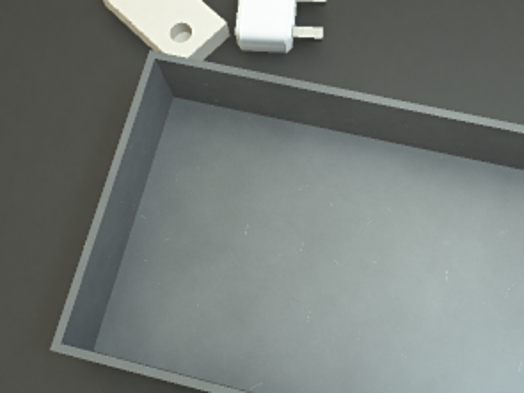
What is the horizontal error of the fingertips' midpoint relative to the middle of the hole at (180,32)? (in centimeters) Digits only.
21
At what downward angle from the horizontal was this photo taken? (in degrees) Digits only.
73
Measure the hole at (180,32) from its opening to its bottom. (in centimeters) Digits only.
1
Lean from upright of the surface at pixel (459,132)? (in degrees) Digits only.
0
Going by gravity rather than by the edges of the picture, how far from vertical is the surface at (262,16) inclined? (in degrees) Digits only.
90
